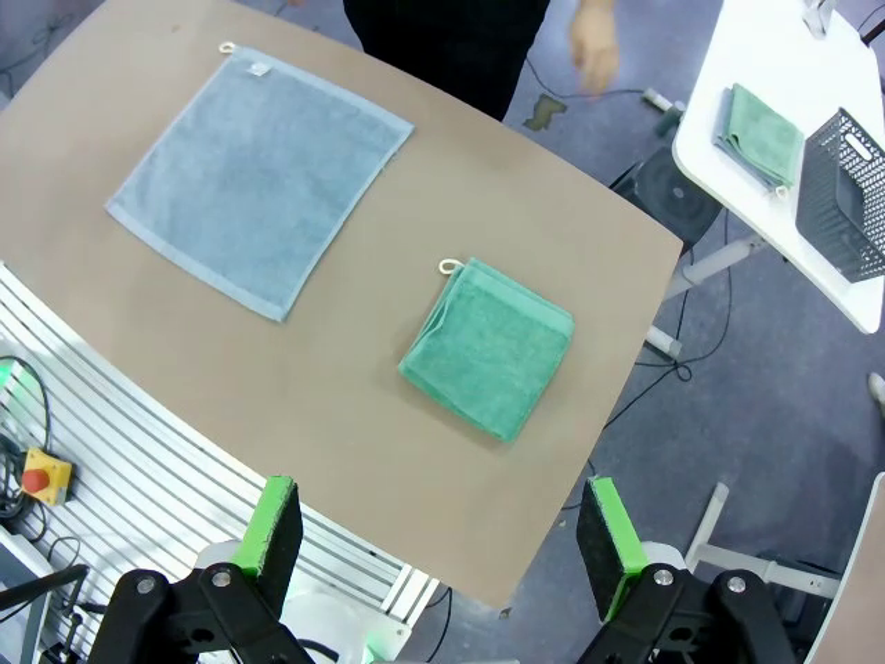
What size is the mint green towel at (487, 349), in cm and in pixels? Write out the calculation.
True size ≈ 18.0 cm
Endpoints: (452, 410), (523, 288)
Apparent size = √((523 - 452)² + (410 - 288)²) = 141 px
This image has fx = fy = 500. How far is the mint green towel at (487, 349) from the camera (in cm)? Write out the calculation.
Distance = focal length × true size / apparent size = 500 × 18.0 / 141 = 63.8 cm
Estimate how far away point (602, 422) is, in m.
0.642
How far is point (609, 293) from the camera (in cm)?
67.7
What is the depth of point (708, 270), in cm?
109.1
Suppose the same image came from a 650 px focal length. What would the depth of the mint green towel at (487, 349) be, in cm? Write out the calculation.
Distance = focal length × true size / apparent size = 650 × 18.0 / 141 = 83.0 cm
